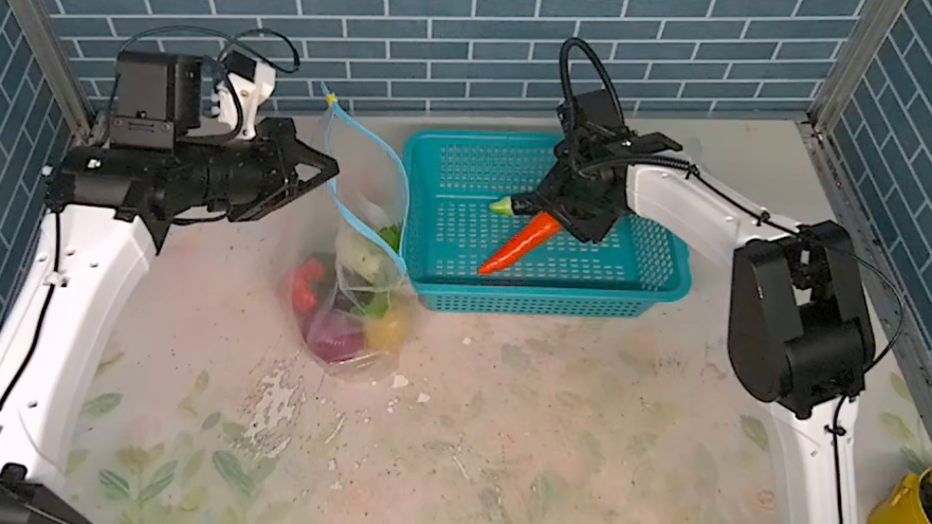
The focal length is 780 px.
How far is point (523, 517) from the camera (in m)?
0.850
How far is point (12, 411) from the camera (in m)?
0.436
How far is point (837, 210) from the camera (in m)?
1.152
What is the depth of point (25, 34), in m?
1.110
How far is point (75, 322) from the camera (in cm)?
47.4
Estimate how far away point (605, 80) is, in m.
0.957
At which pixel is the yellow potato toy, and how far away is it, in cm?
(391, 326), 91.2 cm
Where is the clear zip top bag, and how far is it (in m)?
(362, 310), 0.838 m
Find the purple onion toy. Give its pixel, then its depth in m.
(334, 336), 0.918 m
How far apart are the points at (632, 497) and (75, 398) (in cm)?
63.0
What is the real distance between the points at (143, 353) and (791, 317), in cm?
74.4
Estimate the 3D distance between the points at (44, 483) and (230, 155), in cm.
29.9
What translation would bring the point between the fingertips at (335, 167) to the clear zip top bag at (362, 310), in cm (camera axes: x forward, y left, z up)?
7.5, -2.0, -15.2
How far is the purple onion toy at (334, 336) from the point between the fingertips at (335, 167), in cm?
25.0
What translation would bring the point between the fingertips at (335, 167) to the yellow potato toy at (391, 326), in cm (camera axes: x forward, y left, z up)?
14.9, -4.9, -18.2
